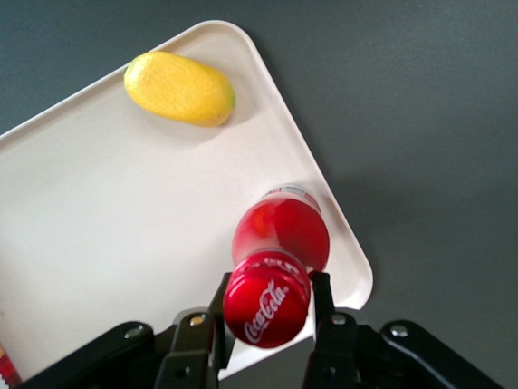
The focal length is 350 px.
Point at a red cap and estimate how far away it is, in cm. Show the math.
Position in the image: (266, 300)
Edge pixels: (255, 344), (280, 251)
Apparent size = √((280 − 255)² + (344 − 251)²) = 96 px
Actual size ≈ 3.0 cm
Distance = focal length × actual size / apparent size = 350 × 3.0 / 96 = 10.9 cm
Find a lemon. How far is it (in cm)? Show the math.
Position in the image: (176, 87)
Edge pixels: (125, 72), (234, 105)
Apparent size = √((234 − 125)² + (105 − 72)²) = 114 px
Actual size ≈ 8.1 cm
Distance = focal length × actual size / apparent size = 350 × 8.1 / 114 = 24.9 cm
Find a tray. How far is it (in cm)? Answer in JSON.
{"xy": [123, 199], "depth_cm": 29.7}
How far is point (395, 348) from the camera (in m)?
0.095
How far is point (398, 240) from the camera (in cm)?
29.7
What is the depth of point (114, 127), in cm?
29.4
